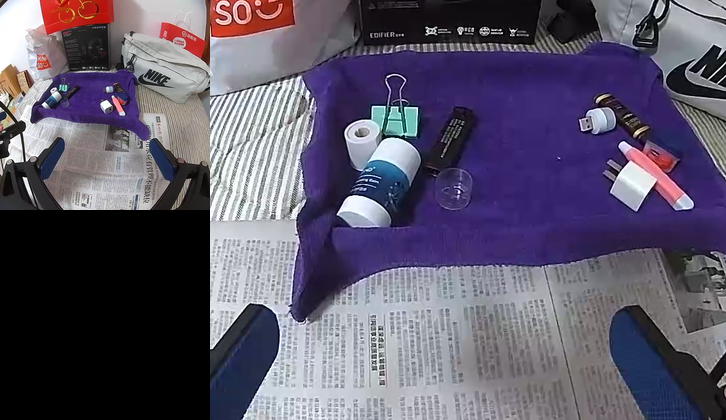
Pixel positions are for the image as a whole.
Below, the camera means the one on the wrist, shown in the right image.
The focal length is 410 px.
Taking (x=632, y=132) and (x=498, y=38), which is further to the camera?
(x=498, y=38)

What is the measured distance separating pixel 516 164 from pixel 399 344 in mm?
174

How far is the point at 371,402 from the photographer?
8.45 inches

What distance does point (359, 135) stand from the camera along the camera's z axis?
0.308 m

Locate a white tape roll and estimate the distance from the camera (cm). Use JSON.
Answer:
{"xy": [362, 138], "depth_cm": 29.7}

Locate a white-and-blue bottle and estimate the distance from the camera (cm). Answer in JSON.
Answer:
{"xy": [380, 184], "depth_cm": 26.4}

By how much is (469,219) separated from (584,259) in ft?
0.294

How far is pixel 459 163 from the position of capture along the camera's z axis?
0.329 m

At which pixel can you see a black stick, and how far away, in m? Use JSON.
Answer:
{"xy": [449, 138], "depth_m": 0.330}

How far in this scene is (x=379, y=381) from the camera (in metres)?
0.224

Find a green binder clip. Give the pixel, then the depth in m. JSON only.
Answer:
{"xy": [396, 118], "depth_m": 0.337}

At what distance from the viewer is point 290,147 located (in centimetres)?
33.7

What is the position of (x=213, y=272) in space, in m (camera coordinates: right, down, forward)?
(-0.186, 0.048, 0.252)

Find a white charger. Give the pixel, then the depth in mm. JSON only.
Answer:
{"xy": [632, 184], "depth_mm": 297}

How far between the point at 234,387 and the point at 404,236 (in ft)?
0.573

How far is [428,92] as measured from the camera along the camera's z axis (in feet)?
1.238

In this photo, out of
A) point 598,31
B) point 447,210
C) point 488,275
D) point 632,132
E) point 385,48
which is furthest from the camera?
point 598,31

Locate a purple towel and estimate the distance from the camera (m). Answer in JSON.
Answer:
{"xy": [516, 159], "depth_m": 0.335}

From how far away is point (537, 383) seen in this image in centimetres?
23.0

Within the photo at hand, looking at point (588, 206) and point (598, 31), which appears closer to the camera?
point (588, 206)

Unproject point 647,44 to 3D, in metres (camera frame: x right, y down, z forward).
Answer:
(0.191, -0.171, 0.369)

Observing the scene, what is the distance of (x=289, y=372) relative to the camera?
8.65 inches

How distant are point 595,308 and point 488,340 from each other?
78 millimetres
